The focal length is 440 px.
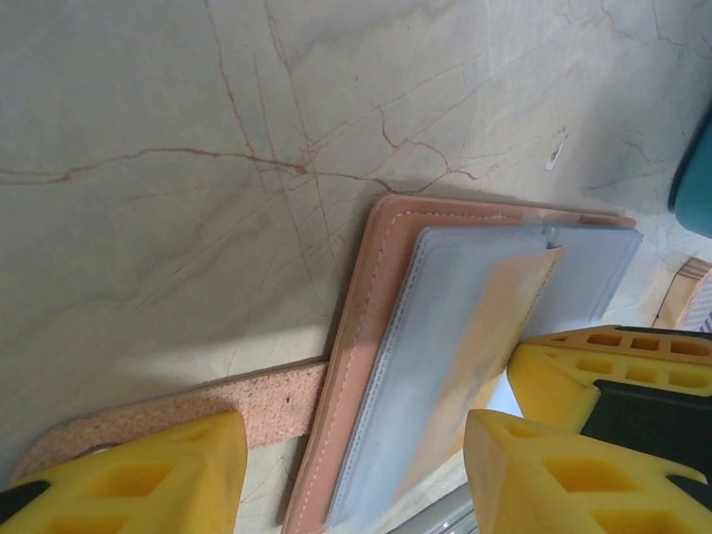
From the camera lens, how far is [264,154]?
0.07 metres

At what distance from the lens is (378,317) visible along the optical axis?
0.330ft

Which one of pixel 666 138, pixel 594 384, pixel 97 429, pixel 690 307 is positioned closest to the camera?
pixel 97 429

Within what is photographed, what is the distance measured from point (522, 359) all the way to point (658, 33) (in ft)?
0.37

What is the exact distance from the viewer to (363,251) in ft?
0.30

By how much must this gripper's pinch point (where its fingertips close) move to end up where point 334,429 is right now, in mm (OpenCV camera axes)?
(-5, 6, 18)

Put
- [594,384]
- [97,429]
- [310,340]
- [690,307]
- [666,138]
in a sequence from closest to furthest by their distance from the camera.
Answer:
[97,429]
[310,340]
[594,384]
[666,138]
[690,307]

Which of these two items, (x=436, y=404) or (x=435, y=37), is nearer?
(x=435, y=37)

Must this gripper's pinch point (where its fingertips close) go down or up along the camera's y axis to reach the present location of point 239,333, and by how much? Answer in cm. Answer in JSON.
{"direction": "up", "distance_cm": 2.3}

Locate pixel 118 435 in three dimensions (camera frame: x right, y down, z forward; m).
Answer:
(-0.041, 0.030, 0.077)

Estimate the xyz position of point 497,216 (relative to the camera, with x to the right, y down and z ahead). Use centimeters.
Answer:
(4.0, -1.4, 11.9)

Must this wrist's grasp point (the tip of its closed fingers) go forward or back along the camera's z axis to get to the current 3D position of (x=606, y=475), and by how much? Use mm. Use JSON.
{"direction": "back", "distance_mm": 25}

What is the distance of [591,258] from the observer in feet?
0.53

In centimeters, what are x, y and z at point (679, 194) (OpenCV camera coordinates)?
(16.4, -3.7, 21.4)

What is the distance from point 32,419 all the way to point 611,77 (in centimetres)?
16.3

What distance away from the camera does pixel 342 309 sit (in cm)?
10.0

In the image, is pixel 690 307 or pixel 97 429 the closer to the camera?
pixel 97 429

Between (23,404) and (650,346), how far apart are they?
0.17 m

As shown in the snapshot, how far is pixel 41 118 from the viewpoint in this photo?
0.05m

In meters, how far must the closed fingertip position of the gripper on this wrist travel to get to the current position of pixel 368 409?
0.02

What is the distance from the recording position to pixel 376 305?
0.10 metres

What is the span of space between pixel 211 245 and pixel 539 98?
9.0cm

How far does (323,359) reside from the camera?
104 millimetres

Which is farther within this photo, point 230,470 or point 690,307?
point 690,307

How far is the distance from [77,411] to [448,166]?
8.7cm

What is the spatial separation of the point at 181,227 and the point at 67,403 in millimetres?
34

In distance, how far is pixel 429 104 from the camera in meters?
0.09
